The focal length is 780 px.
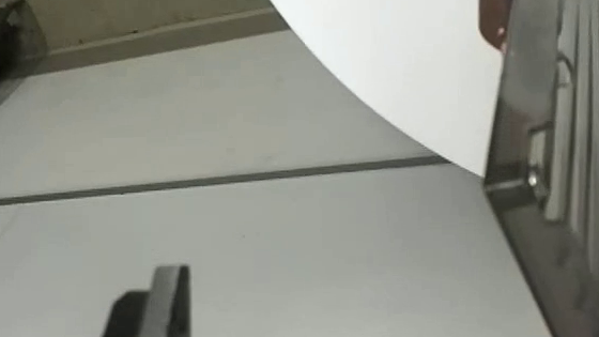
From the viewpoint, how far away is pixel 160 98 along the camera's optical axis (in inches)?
54.06

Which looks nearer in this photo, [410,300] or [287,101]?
[410,300]

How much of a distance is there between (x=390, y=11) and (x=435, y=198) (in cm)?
30.6

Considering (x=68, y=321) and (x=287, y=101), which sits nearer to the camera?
(x=68, y=321)

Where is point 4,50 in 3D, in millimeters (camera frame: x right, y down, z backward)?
(-653, -261, -1716)

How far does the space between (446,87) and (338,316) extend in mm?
261

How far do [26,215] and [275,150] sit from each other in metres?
0.404

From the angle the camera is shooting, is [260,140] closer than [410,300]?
No

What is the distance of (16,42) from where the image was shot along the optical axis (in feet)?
5.680

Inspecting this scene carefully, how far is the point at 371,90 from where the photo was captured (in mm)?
725

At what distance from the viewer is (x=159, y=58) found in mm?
1532

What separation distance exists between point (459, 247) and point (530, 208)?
0.712 meters

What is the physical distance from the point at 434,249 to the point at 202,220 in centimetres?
32.2

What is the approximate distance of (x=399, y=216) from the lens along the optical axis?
35.76 inches

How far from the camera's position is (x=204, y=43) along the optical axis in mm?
1553

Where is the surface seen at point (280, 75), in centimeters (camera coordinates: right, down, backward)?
(-3.2, -15.2, -129.4)

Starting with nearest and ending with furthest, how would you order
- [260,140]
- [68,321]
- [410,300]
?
[410,300], [68,321], [260,140]

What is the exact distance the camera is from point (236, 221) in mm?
996

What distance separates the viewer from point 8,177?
1304 millimetres

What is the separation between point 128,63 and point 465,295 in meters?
0.994

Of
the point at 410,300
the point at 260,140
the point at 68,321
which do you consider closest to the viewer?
the point at 410,300

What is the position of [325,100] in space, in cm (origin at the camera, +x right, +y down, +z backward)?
(3.8, -10.2, -118.2)

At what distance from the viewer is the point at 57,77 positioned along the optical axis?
162.0cm
